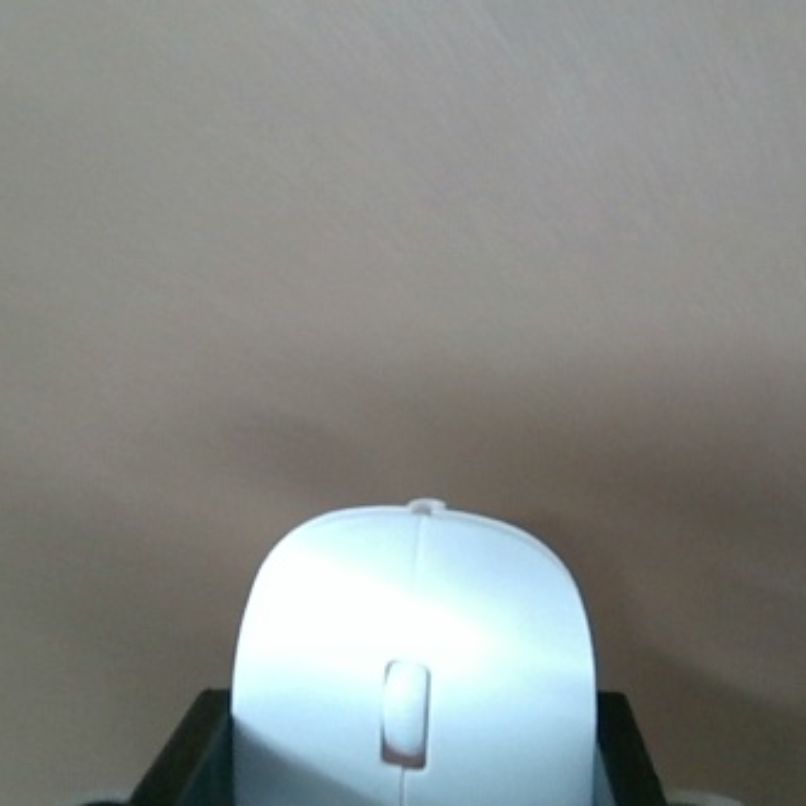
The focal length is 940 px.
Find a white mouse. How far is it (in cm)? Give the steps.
Position in the image: (417, 676)
Endpoints: (235, 728), (594, 728)
Size in the image = 594 − 235 = 359 px
Actual size ≈ 5.5 cm
Distance = focal length × actual size ÷ size in the image = 940 × 5.5 ÷ 359 = 14.4 cm
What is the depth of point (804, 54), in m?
0.18
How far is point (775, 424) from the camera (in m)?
0.19
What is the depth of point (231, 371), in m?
0.20
